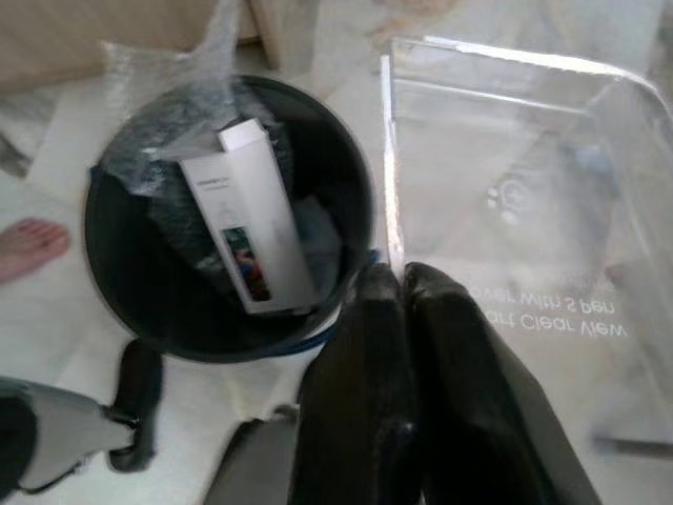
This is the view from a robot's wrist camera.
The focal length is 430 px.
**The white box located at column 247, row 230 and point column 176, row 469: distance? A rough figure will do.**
About 386 mm, straight-line.

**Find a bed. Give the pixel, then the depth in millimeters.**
I don't see the bed anywhere in the frame.

